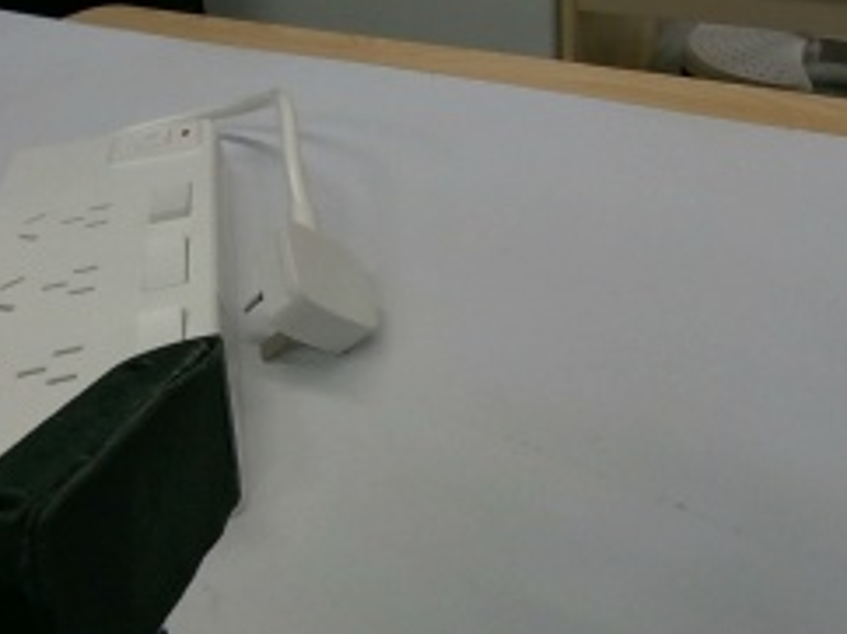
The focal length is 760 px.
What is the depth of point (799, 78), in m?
1.683
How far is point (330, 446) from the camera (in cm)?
21.8
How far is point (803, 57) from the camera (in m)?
1.775
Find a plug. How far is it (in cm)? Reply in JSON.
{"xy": [323, 306], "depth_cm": 22.9}
